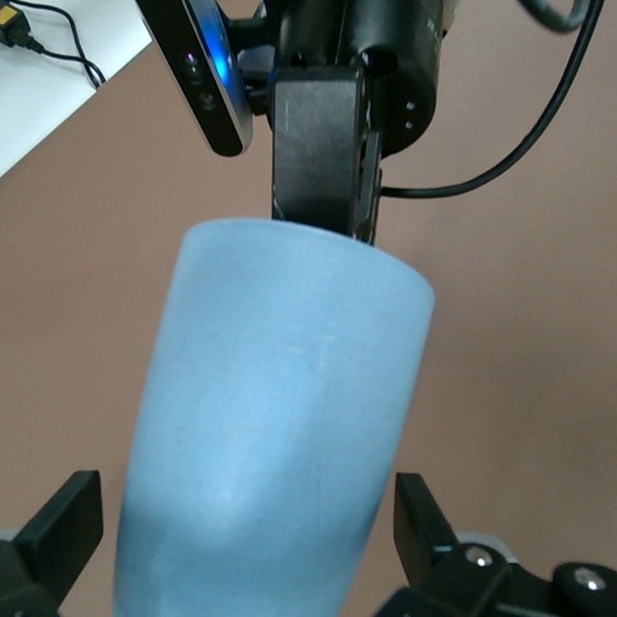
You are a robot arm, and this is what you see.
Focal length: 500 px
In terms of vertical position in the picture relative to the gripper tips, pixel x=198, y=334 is further up.
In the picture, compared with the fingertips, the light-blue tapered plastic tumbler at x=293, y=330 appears higher.
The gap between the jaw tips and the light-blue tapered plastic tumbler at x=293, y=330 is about 7.1 cm.
